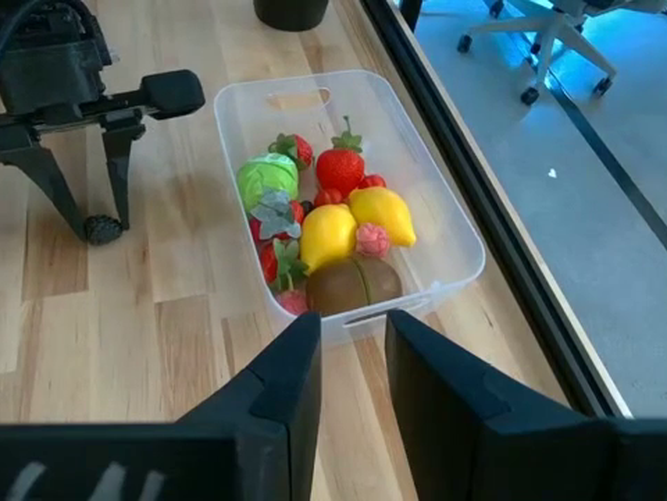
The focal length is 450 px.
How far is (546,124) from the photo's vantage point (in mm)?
1819

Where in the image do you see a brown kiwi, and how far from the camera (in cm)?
(349, 284), 29.7 cm

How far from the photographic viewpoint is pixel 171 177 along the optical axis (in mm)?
374

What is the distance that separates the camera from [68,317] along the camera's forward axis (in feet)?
0.985

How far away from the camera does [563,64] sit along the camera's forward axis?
2.053 meters

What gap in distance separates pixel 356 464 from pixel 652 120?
222.6cm

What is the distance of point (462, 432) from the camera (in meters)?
0.064

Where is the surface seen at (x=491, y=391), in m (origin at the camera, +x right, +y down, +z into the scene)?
(0.023, 0.021, 0.066)

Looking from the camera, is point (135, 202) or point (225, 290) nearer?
point (225, 290)

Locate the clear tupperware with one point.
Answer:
(448, 238)

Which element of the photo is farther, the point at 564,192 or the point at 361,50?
the point at 564,192

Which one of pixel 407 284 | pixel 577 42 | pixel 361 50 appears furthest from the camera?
pixel 577 42

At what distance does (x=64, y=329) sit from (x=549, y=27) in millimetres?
2154

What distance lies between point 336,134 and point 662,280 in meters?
1.545

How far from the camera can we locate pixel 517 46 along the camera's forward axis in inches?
81.68

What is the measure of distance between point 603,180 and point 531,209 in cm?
36.9

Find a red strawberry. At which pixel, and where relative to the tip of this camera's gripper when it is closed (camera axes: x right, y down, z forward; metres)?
[338, 169], offset (-0.003, -0.083, 0.246)

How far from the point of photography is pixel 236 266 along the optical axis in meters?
0.340

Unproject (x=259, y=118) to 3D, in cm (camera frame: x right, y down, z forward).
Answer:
(-6.5, -11.5, 39.2)

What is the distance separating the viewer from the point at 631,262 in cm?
152.1
